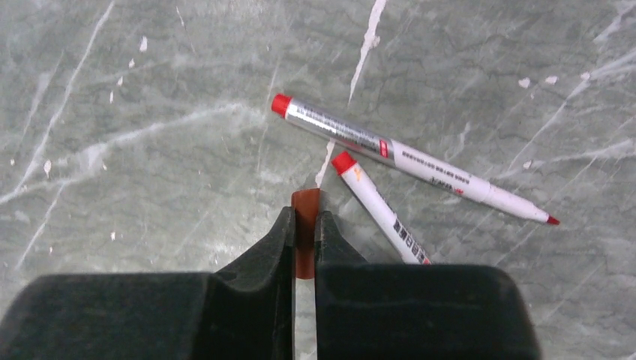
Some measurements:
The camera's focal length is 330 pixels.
Along the camera's viewing axis, the spot at 248,172 is 6.1 in out.
From the viewpoint of this photo, the spot at 255,28 is 5.8 in away.
The distance of the spot at 587,67 from the spot at 607,45 is about 0.4 in.
distance from the spot at 248,172 to the spot at 325,247 is roughly 2.8 in
The spot at 587,67 has a depth from the camera of 5.3 in.
From the spot at 182,112 to the spot at 255,28 it is 2.1 in.
